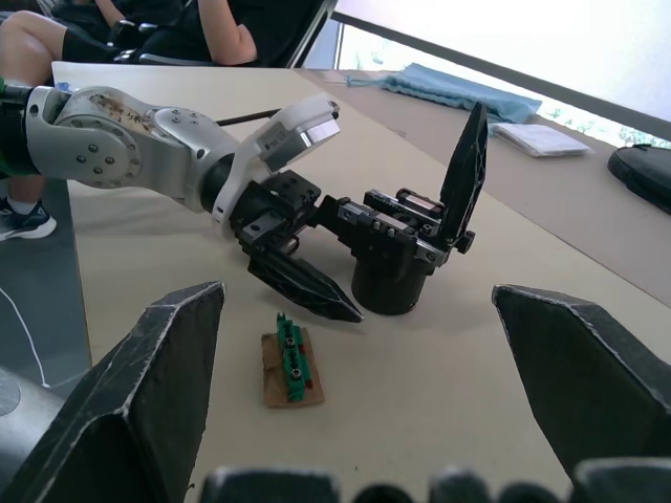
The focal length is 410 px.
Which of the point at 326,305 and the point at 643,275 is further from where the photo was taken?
the point at 643,275

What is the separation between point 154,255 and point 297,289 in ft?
0.364

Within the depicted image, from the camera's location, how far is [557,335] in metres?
0.079

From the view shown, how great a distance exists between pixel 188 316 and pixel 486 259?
296 mm

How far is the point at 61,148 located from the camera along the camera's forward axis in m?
0.248

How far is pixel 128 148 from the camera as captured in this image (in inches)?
10.03

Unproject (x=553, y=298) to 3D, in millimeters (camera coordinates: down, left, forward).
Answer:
(10, -44, 83)

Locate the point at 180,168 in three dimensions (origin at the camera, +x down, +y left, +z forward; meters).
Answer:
(-0.052, 0.101, 0.266)

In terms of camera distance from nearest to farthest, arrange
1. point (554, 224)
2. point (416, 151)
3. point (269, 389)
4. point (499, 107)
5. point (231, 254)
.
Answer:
point (269, 389) < point (231, 254) < point (554, 224) < point (416, 151) < point (499, 107)

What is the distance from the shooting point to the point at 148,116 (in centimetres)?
26.4

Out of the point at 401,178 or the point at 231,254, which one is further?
the point at 401,178

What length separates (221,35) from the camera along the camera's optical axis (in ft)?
3.303

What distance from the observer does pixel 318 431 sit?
19.3cm

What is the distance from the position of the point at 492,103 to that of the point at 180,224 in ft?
1.953

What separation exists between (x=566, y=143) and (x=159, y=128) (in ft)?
1.901

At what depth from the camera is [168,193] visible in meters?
0.277

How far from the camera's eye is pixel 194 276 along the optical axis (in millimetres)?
270

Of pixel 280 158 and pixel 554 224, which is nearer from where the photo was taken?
pixel 280 158

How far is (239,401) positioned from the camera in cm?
20.0

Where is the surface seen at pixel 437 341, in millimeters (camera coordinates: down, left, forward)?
(56, -62, 253)

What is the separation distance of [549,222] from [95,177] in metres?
0.394

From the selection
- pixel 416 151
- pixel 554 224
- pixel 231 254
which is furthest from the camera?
pixel 416 151

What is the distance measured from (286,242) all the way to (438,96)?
1.919ft
